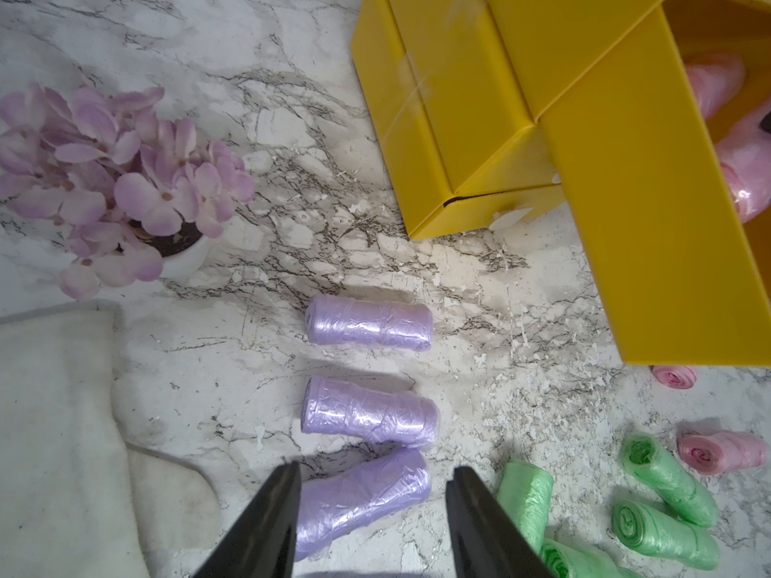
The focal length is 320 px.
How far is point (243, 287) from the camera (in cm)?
24.9
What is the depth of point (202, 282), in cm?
24.0
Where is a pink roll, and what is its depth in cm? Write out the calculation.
Location: (721, 452)
Edges: (721, 431), (726, 472)
Size in the image = sqrt((726 - 721)^2 + (472 - 431)^2) = 41 px
True size ≈ 4.7 cm
Distance from the camera = focal length * true size / size in the image = 320 * 4.7 / 41 = 36.7 cm
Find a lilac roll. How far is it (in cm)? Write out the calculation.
Location: (342, 408)
Edges: (303, 403), (437, 422)
Size in the image = sqrt((437 - 303)^2 + (422 - 403)^2) = 135 px
True size ≈ 10.0 cm
Distance from the camera = focal length * true size / size in the image = 320 * 10.0 / 135 = 23.7 cm
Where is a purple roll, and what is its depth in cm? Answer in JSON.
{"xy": [342, 502], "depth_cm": 21.1}
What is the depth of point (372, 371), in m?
0.270
